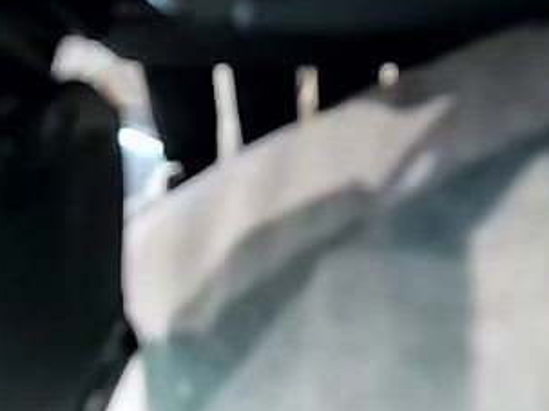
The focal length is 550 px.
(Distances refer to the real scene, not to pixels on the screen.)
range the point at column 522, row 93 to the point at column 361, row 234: 0.027 m
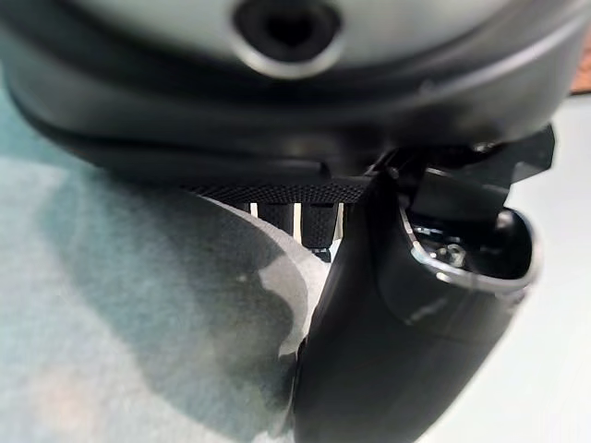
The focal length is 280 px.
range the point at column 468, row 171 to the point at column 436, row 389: 0.056 m
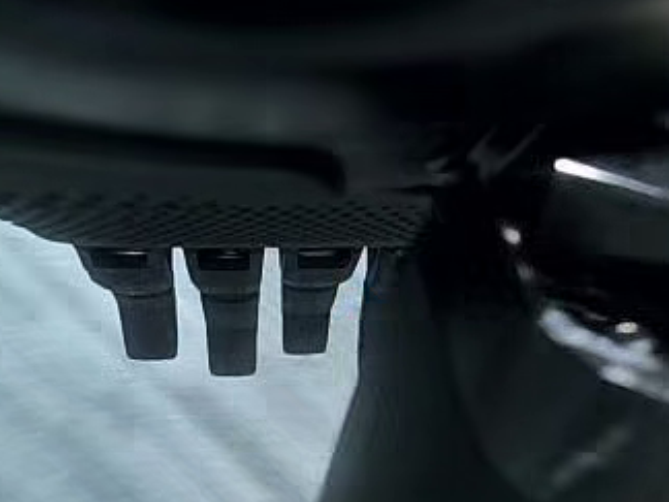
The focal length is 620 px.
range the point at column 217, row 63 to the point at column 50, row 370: 0.575 m
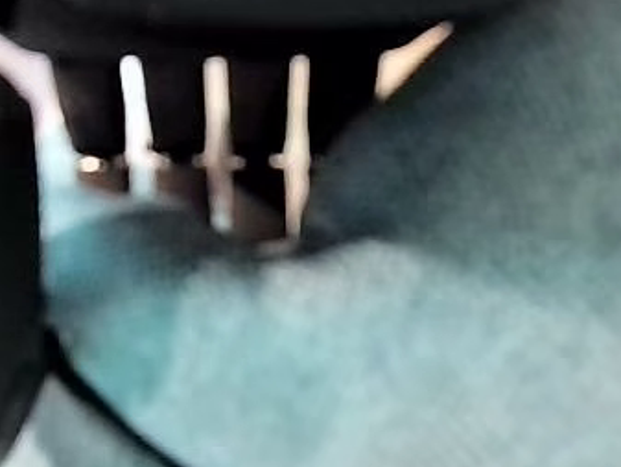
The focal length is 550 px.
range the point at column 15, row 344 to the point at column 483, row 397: 0.071 m
